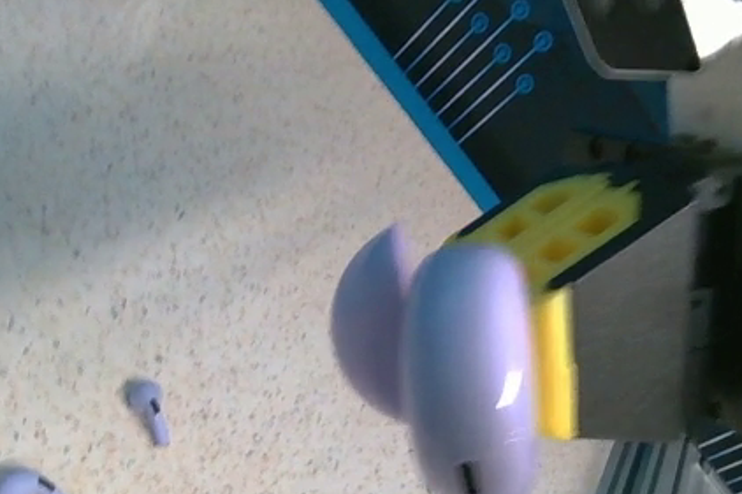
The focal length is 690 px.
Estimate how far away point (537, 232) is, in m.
0.16
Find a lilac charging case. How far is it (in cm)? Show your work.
Position in the image: (466, 333)
Edge pixels: (401, 380), (534, 376)
Apparent size = √((534 − 401)² + (380 − 376)²) = 133 px
True size ≈ 2.2 cm
Depth = focal length × true size ÷ apparent size = 690 × 2.2 ÷ 133 = 11.4 cm
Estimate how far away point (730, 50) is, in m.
0.16
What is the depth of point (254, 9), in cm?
56.6
